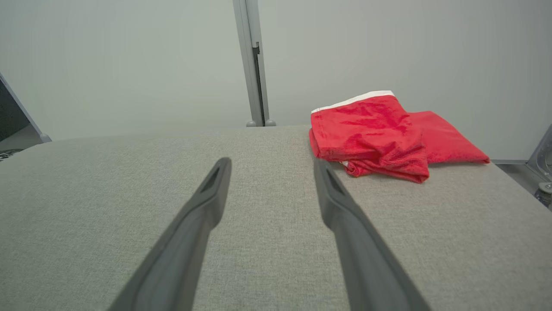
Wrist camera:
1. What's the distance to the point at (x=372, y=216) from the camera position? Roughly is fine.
0.24 m.
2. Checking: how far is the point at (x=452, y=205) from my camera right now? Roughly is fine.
0.25 m.
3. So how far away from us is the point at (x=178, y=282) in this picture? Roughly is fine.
0.05 m.
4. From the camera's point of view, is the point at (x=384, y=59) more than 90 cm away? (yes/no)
No.
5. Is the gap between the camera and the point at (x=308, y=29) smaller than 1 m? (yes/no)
Yes.
